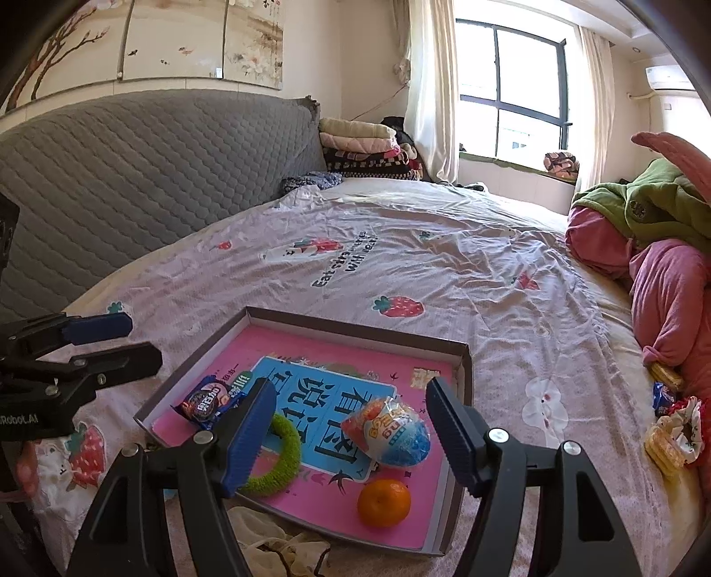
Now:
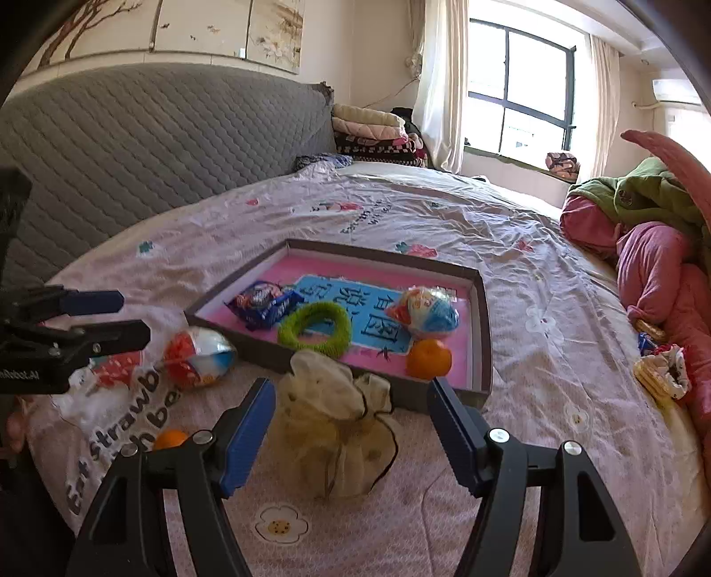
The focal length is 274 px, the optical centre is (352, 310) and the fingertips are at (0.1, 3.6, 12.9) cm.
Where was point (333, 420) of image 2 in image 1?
out of view
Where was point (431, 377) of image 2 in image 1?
[382, 527]
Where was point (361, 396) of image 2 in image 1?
[285, 569]
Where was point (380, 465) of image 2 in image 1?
out of view
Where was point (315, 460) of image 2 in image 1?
out of view
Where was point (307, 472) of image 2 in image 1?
out of view
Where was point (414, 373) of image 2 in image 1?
[363, 519]
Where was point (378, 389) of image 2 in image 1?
[303, 567]
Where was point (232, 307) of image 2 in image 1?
[179, 411]
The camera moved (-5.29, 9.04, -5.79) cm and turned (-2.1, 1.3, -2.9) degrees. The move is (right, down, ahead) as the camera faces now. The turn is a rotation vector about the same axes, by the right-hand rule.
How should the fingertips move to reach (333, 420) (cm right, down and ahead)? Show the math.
Match in image 1: out of view, so can't triangulate
Estimated depth ≈ 14.9 cm
Right of the camera ≈ -1.1 cm
Down from the camera ≈ 6.3 cm
Offset = (right, down, depth) - fingertips = (-1.1, 6.3, 14.9) - (0.1, 3.6, 12.9) = (-1.2, 2.7, 2.0) cm
Between the fingers? no
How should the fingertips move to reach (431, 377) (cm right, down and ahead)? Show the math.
Match in image 1: (382, 527)
Lens distortion: too large to triangulate
Estimated depth ≈ 20.8 cm
Right of the camera ≈ 6.3 cm
Down from the camera ≈ 5.3 cm
Offset = (right, down, depth) - fingertips = (6.3, 5.3, 20.8) - (0.1, 3.6, 12.9) = (6.2, 1.7, 7.9) cm
Between the fingers? no
